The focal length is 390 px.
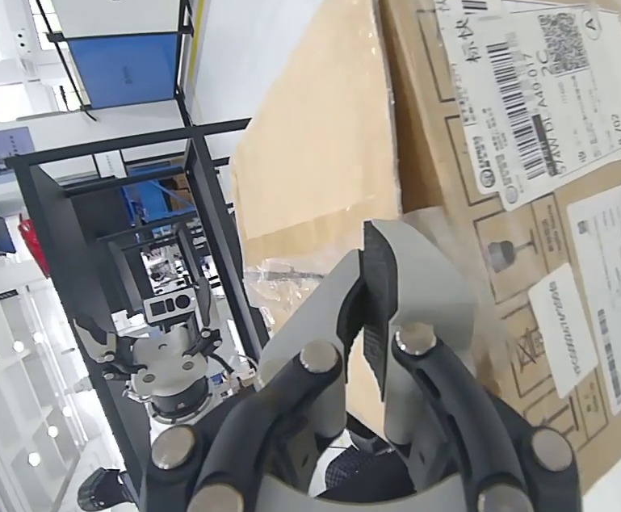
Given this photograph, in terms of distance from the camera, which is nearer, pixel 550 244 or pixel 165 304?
pixel 550 244

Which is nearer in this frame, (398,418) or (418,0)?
(398,418)

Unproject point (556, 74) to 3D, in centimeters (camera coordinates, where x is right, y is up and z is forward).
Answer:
(10.9, 8.0, 15.5)

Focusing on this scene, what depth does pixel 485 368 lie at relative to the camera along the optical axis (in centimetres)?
14.1

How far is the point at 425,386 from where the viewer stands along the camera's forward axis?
76mm

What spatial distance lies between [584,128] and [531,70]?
4.1 cm

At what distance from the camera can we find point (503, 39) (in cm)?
14.4

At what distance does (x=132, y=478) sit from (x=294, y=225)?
2.656ft

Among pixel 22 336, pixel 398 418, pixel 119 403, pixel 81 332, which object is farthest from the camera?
pixel 22 336

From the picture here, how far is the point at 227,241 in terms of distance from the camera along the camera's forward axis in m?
0.907

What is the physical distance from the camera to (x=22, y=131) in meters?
3.456

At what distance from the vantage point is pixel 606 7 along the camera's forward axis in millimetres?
168

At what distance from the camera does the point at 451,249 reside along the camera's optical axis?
136mm

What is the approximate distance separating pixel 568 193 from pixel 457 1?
94mm

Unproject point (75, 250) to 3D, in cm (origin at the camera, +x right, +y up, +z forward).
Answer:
(-53.2, 0.4, 97.9)

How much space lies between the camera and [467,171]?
0.453 ft

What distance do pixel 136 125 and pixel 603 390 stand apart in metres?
4.128

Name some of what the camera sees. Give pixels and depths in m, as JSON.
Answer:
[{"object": "labelled box", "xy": [520, 168], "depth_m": 0.147}]
